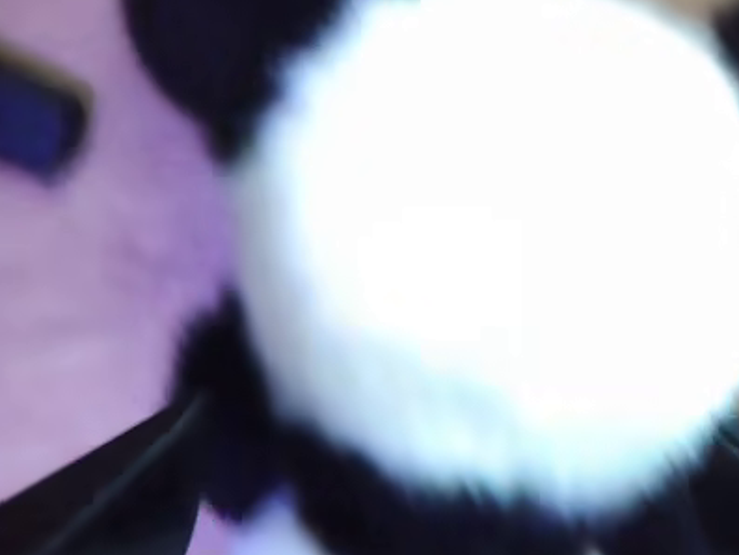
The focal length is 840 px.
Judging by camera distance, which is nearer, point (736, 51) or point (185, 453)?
point (185, 453)

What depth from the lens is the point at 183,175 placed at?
7.35 inches

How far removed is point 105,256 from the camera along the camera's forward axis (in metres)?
0.197

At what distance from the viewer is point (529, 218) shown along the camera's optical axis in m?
0.107

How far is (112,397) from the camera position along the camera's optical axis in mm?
208

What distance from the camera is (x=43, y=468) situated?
219 mm

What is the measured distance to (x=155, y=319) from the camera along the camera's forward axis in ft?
0.653

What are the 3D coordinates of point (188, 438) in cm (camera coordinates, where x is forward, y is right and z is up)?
(12.1, -2.5, -2.2)

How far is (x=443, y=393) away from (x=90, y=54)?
117 millimetres

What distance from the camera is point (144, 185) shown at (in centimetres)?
19.0

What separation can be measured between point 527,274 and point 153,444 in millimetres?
53

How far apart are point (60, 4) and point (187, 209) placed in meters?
0.050

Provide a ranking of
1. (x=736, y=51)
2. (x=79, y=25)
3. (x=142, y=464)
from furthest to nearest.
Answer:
(x=79, y=25) > (x=736, y=51) > (x=142, y=464)

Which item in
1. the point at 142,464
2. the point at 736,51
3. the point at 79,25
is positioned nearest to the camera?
the point at 142,464

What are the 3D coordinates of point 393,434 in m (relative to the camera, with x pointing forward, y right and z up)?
(0.117, 0.003, -0.021)

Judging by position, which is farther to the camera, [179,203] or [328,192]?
[179,203]

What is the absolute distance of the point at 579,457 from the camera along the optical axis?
111 mm

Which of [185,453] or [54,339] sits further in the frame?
[54,339]

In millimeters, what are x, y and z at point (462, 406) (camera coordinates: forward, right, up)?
(112, 12, -17)

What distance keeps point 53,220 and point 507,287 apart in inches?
5.00

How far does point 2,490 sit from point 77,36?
116 millimetres

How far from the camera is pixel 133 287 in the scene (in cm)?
19.8

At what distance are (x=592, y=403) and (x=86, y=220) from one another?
13.0 cm
